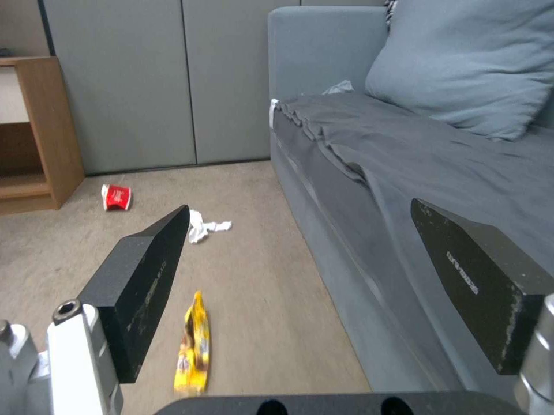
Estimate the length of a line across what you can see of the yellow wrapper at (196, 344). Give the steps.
Actual span ≈ 5.9 cm
Endpoints: (182, 342), (209, 346)
Span in the image = sqrt((209 - 182)^2 + (346 - 342)^2) = 27 px
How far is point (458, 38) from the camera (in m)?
0.786
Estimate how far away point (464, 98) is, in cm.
74.1
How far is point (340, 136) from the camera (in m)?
0.606
